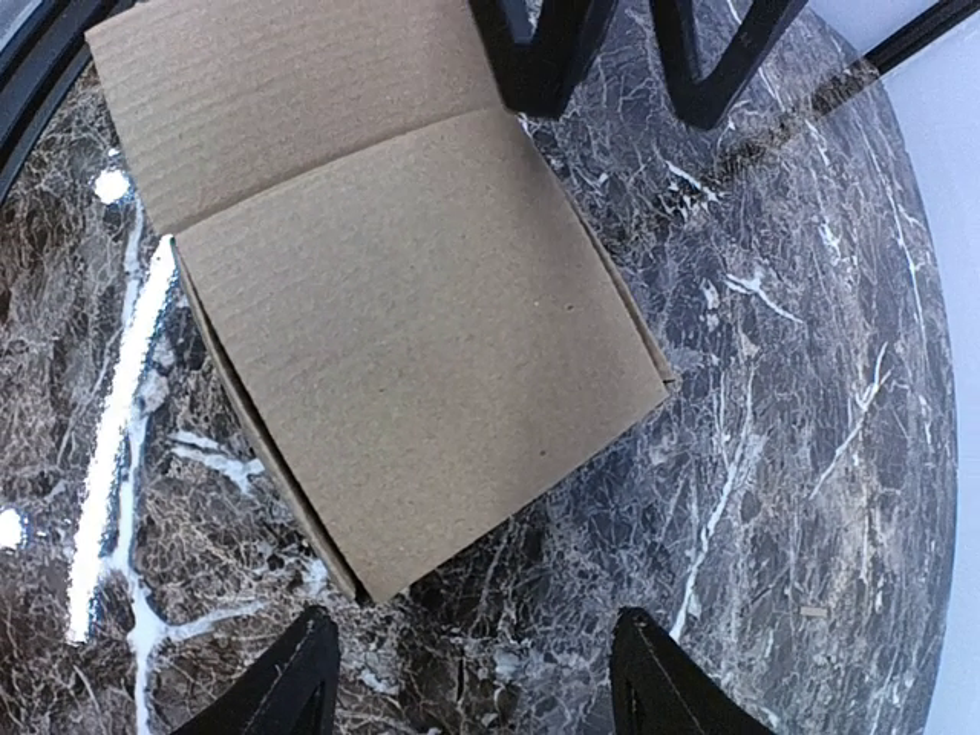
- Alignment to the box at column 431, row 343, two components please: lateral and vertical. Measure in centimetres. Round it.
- left: 1 cm, then up: 4 cm
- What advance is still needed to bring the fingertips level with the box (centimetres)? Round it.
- 5 cm
